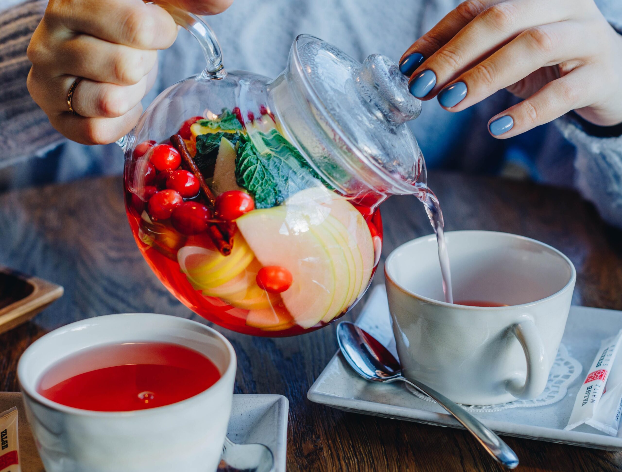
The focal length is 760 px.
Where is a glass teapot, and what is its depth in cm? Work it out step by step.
Position in the image: (270, 183)
Edge pixels: (171, 290), (385, 59)
Size in pixels = sqrt((385 - 171)^2 + (290 - 59)^2) = 315 px
Real size: about 16.4 cm
Depth = focal length * real size / size in pixels = 760 * 16.4 / 315 = 39.6 cm
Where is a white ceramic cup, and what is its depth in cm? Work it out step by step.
Position in the image: (479, 331)
Edge pixels: (390, 307), (565, 322)
Size in pixels = sqrt((565 - 390)^2 + (322 - 307)^2) = 176 px
Real size: about 9.8 cm
Depth = focal length * real size / size in pixels = 760 * 9.8 / 176 = 42.3 cm
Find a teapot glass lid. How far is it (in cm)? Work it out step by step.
Position in the image: (364, 107)
Edge pixels: (304, 35), (418, 176)
Size in pixels = sqrt((418 - 304)^2 + (176 - 35)^2) = 181 px
Real size: about 9.6 cm
Depth = focal length * real size / size in pixels = 760 * 9.6 / 181 = 40.3 cm
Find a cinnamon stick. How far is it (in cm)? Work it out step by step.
Position in the image: (214, 227)
Edge pixels: (177, 134), (230, 252)
Size in pixels = sqrt((230 - 177)^2 + (252 - 134)^2) = 129 px
Real size: about 6.4 cm
Depth = focal length * real size / size in pixels = 760 * 6.4 / 129 = 37.7 cm
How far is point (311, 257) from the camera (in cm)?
39.0
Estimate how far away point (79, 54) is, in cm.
43.9
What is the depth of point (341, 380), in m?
0.44
